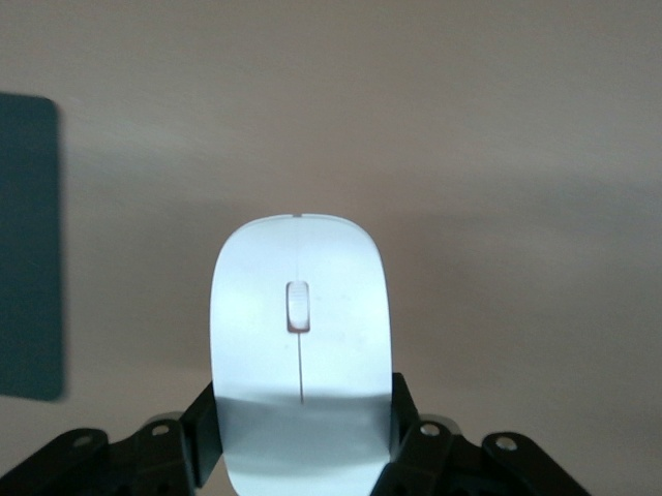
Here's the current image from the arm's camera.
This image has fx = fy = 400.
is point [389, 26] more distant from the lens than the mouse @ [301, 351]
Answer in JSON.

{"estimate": true}

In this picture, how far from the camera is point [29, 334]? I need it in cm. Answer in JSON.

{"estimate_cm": 28.0}

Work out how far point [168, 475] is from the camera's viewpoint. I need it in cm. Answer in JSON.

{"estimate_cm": 8.7}

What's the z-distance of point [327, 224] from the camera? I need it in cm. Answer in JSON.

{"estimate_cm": 13.3}

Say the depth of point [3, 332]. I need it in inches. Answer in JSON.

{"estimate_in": 11.0}

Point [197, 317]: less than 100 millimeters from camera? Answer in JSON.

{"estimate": false}

